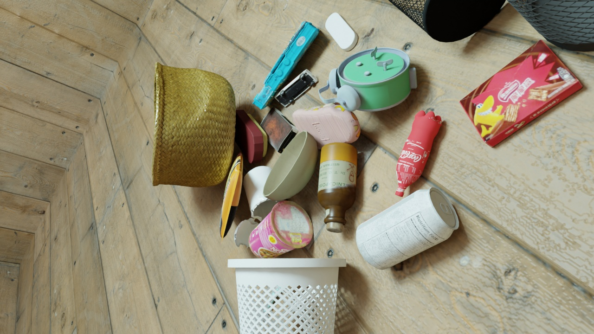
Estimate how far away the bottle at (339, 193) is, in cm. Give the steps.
Opposite edges: (339, 142), (334, 232)
Actual size parallel to the image plane ≈ 16.1 cm
Apparent size = sqrt((339 - 334)^2 + (232 - 142)^2) = 90 px
Focal length ≈ 430 px
Distance = focal length * actual size / apparent size = 430 * 16.1 / 90 = 76.9 cm
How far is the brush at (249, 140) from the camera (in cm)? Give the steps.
Opposite edges: (236, 111), (263, 156)
Actual size parallel to the image plane ≈ 13.2 cm
Apparent size = sqrt((263 - 236)^2 + (156 - 111)^2) = 52 px
Distance = focal length * actual size / apparent size = 430 * 13.2 / 52 = 109.2 cm
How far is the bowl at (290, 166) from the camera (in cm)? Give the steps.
Opposite edges: (310, 134), (271, 199)
Actual size parallel to the image plane ≈ 15.0 cm
Apparent size = sqrt((310 - 271)^2 + (199 - 134)^2) = 76 px
Distance = focal length * actual size / apparent size = 430 * 15.0 / 76 = 84.9 cm
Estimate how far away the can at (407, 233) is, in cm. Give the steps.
Opposite edges: (359, 251), (452, 205)
Actual size parallel to the image plane ≈ 15.3 cm
Apparent size = sqrt((452 - 359)^2 + (251 - 205)^2) = 104 px
Distance = focal length * actual size / apparent size = 430 * 15.3 / 104 = 63.3 cm
